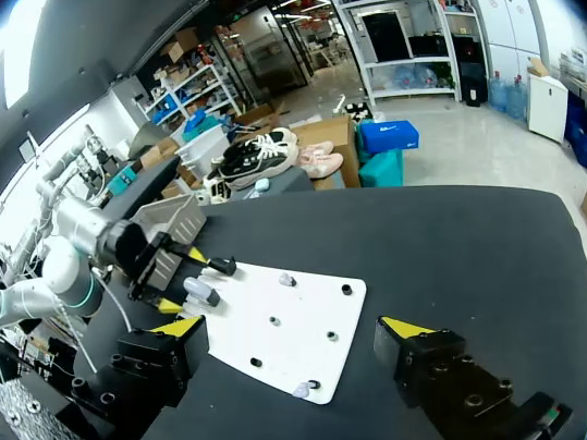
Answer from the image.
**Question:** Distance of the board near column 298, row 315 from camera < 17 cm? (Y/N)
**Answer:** N

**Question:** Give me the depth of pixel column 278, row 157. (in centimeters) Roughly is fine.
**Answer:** 79 cm

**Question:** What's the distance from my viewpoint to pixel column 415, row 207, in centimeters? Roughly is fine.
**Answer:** 33 cm

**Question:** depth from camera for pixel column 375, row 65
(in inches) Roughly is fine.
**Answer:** 87 in

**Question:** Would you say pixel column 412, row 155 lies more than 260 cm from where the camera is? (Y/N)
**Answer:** N

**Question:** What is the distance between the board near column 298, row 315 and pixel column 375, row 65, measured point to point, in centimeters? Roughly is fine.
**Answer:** 296 cm

